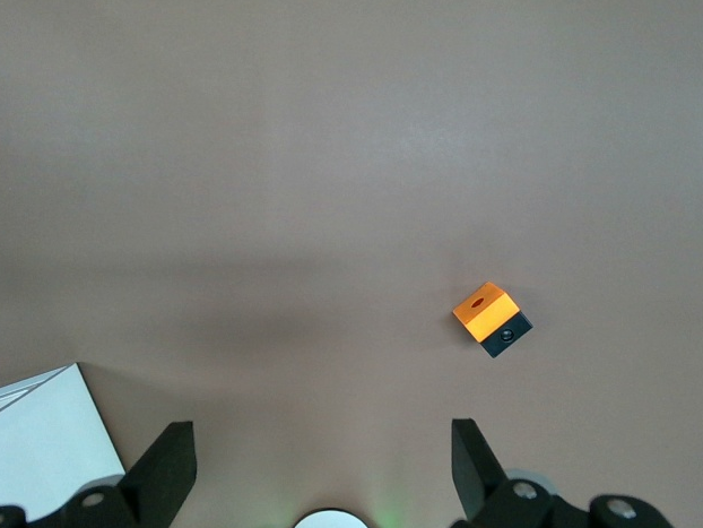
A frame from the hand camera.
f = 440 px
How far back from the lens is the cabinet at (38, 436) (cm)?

Maybe 55.3 cm.

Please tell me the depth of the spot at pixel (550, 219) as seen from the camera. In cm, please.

Close to 64.4 cm.

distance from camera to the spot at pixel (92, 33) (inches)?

Roughly 23.3 in from the viewpoint.

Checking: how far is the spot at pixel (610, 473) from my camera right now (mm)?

Roughly 718 mm from the viewpoint.

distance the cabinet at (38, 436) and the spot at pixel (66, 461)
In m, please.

Just about 0.058 m.

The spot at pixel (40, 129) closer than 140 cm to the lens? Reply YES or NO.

YES.

